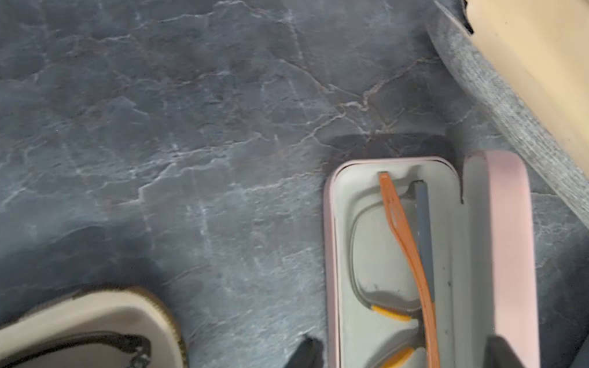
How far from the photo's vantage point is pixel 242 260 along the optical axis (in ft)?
0.632

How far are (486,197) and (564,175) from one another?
0.060 m

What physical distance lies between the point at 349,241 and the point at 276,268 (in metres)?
0.035

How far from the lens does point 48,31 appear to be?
183 mm

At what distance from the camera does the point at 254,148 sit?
0.191 metres

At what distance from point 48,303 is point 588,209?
0.218 meters

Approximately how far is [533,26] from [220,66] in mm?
161

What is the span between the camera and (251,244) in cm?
19.3

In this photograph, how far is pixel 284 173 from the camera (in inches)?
7.57

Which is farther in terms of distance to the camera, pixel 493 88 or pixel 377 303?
pixel 377 303

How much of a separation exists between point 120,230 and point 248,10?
10.5 cm

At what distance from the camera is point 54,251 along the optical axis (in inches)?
7.39

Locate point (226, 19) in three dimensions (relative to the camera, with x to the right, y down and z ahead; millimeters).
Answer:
(-30, -72, 187)

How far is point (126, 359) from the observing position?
172 mm

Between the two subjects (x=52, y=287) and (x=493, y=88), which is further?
(x=52, y=287)

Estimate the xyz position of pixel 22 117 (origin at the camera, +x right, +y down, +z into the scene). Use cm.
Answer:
(-10.3, -2.7, 18.4)

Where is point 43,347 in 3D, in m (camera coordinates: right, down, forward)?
(-0.085, 0.053, 0.174)

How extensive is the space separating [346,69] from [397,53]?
30 millimetres

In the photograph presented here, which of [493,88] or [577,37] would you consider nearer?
[493,88]

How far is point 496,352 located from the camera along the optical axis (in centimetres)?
8.5

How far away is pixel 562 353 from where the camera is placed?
20.9cm
